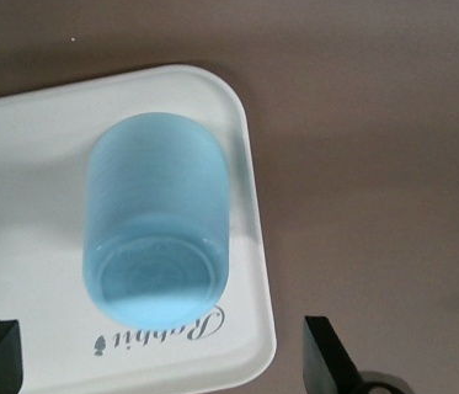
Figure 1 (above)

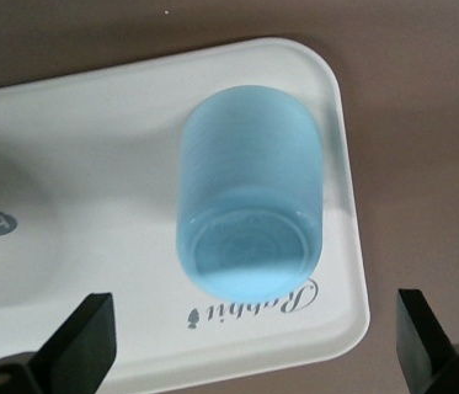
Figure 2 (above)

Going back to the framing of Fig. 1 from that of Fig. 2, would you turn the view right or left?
right
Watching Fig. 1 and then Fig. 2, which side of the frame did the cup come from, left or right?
left
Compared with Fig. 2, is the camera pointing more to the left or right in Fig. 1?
right
